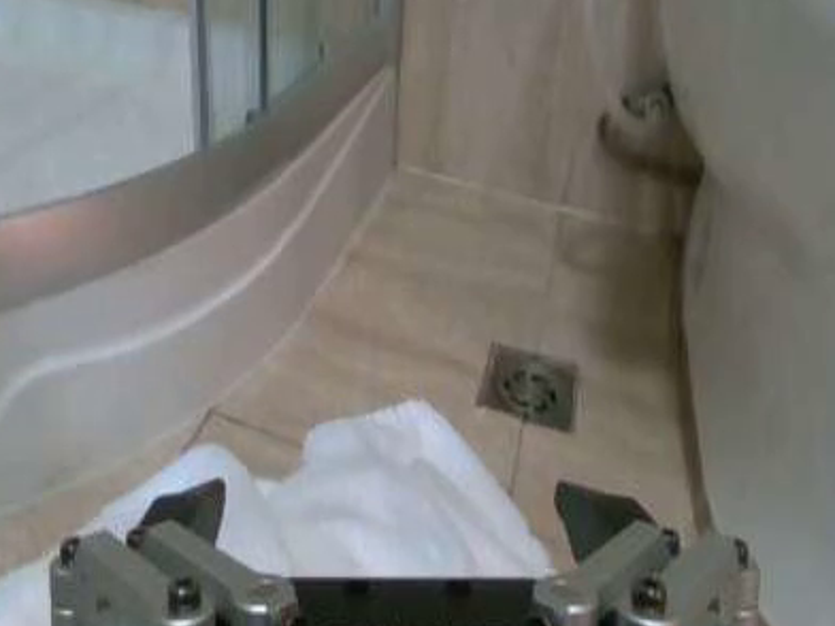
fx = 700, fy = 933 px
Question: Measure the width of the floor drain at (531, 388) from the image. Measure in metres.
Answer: 0.094 metres

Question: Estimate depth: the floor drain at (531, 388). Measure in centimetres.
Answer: 73.3 centimetres

